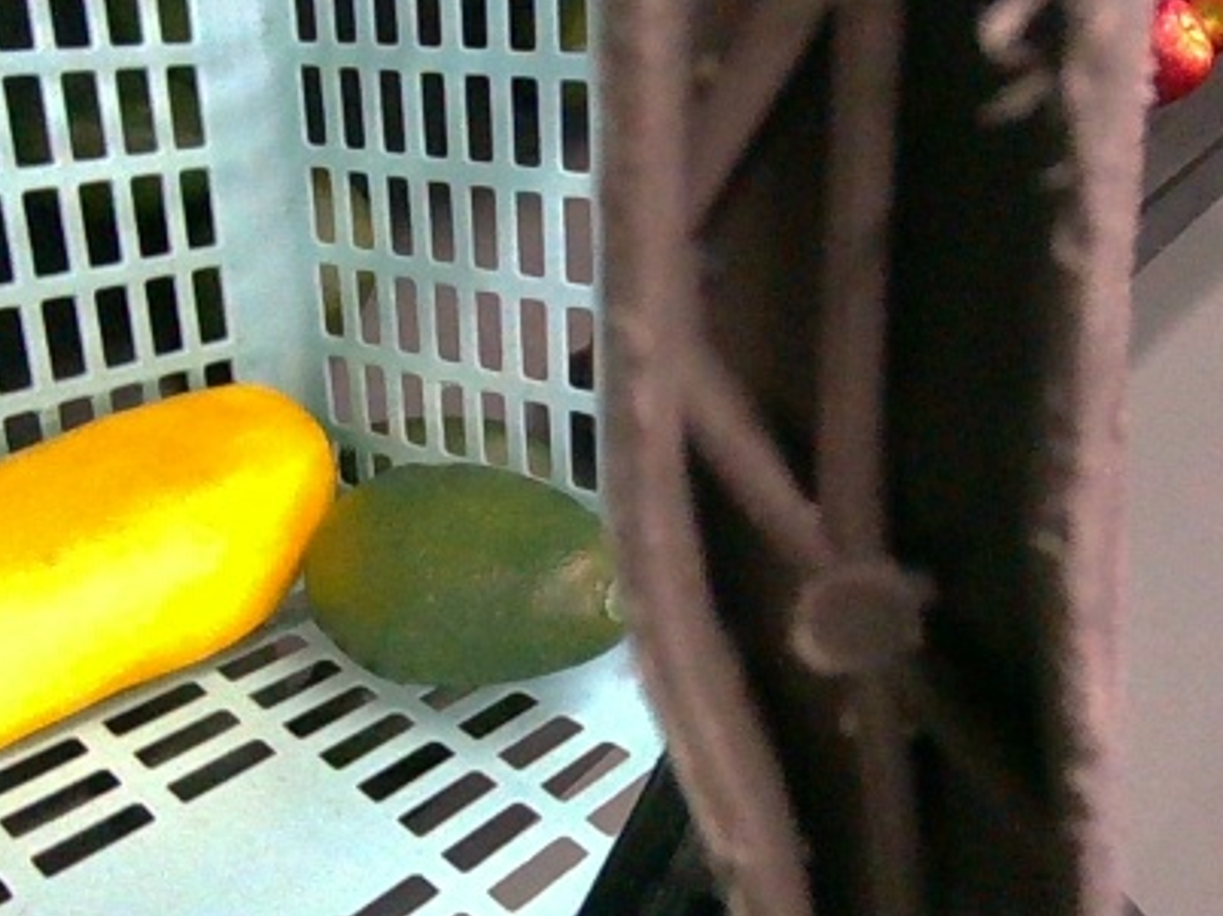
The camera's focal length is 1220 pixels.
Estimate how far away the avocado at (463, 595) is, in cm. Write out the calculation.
Physical size ≈ 5.7 cm
Edge pixels: (432, 465), (486, 687)
Apparent size = √((486 − 432)² + (687 − 465)²) = 228 px
Depth = focal length × physical size / apparent size = 1220 × 5.7 / 228 = 30.5 cm
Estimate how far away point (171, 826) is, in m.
0.252
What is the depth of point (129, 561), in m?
0.272
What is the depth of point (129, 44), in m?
0.300
